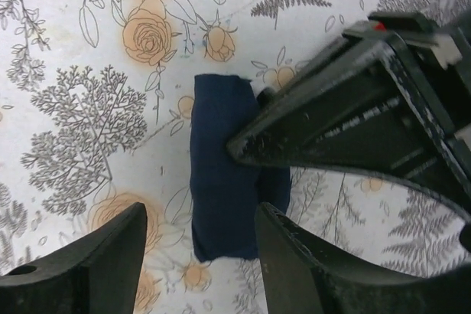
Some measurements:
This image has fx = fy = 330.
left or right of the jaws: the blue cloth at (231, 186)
right
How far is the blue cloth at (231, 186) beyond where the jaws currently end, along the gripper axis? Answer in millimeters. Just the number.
24
